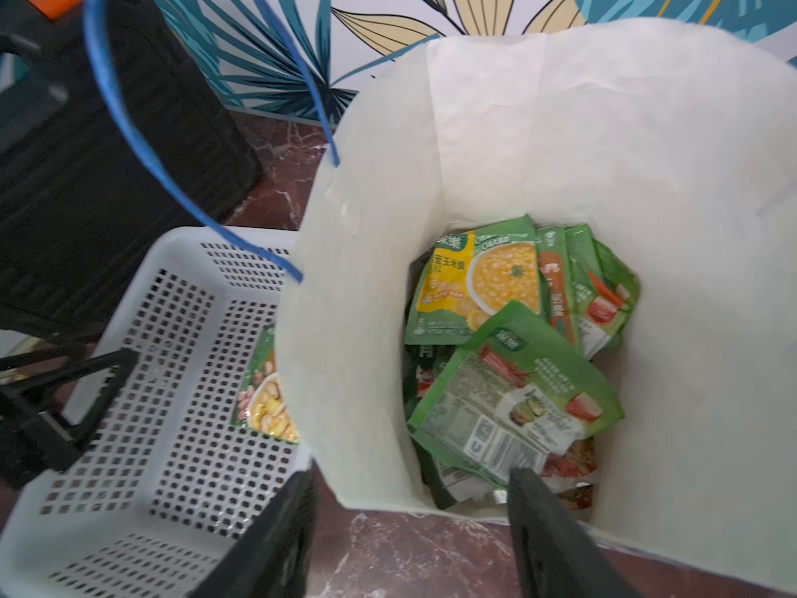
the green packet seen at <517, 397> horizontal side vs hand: Right
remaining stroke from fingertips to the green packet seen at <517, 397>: 147 mm
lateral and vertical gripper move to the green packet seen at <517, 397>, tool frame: 84 mm to the right and 103 mm down
